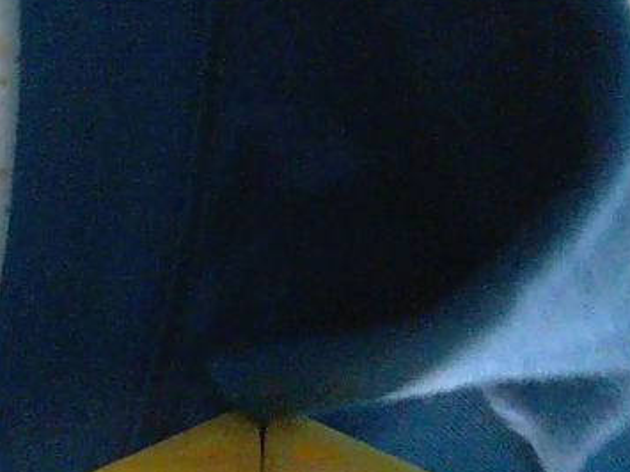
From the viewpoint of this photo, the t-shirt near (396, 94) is 4.0 inches away.
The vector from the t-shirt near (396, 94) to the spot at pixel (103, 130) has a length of 1.7 inches.
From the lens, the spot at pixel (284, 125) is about 3.9 inches away.
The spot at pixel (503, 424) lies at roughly 4.9 inches from the camera.
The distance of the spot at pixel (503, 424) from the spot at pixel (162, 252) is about 2.7 inches.
